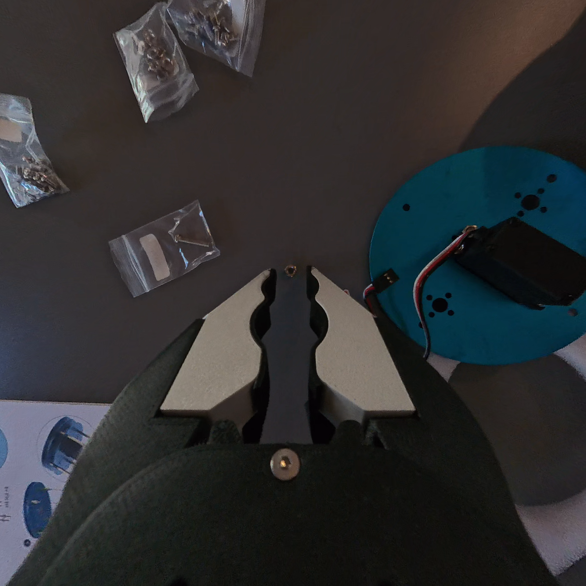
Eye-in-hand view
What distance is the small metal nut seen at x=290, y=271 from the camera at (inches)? Estimated at 6.2in.
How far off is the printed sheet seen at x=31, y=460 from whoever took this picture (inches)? Around 6.6in.
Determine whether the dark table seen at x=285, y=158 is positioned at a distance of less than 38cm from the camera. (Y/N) Y
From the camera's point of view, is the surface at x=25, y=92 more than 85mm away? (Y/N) Y
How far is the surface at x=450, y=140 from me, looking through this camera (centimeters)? It's roughly 14.9cm from the lens.
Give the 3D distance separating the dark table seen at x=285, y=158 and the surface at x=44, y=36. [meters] Around 0.176m.
